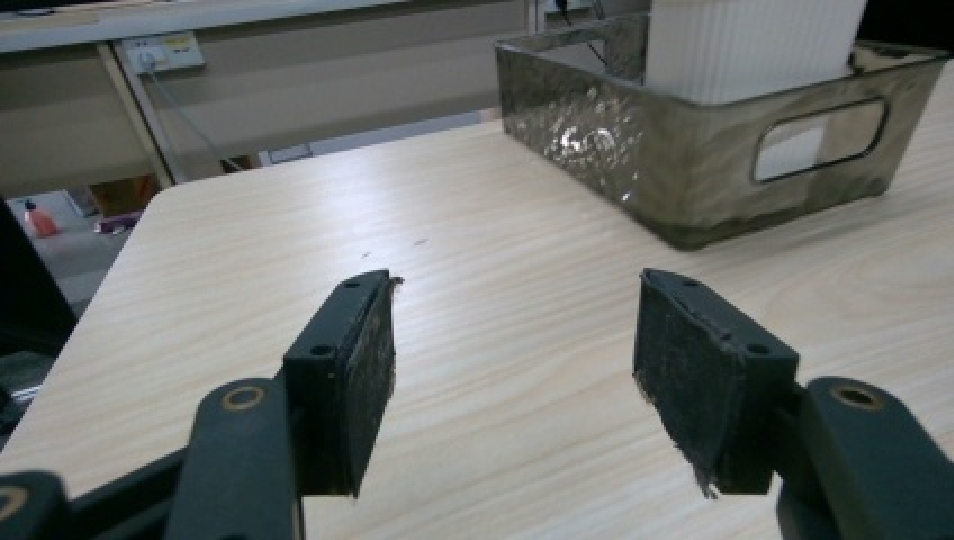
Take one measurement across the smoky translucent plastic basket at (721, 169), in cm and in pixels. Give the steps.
Actual span ≈ 29.3 cm
Opposite edges: (501, 111), (899, 161)
Apparent span = √((899 − 501)² + (161 − 111)²) = 401 px
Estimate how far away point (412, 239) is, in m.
0.311
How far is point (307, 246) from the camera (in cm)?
31.0
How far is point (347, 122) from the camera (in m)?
1.557
